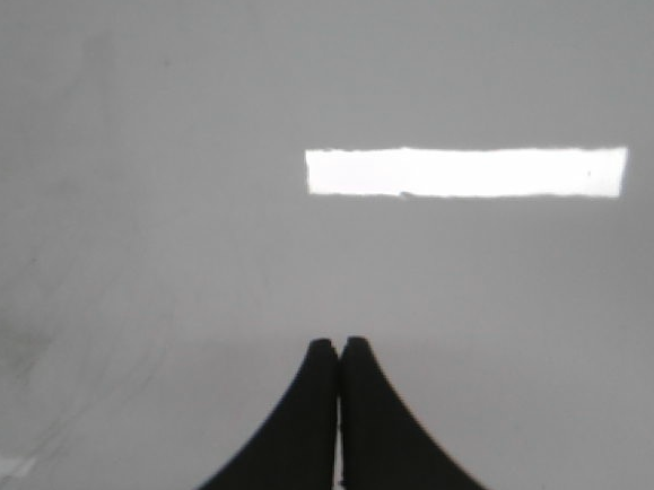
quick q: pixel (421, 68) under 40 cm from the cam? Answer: yep
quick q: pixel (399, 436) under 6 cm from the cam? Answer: nope
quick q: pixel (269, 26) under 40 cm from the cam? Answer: yep
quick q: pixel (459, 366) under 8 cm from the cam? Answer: nope
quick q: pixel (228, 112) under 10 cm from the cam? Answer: nope
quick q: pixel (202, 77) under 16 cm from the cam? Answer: nope
